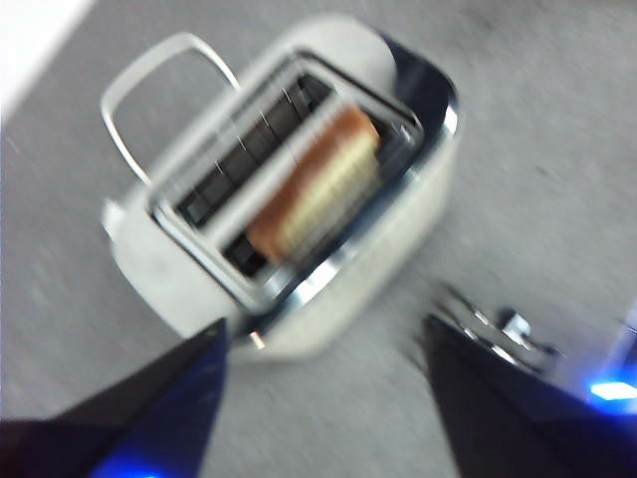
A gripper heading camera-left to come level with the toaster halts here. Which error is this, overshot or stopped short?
Stopped short.
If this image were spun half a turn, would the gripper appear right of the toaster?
No.
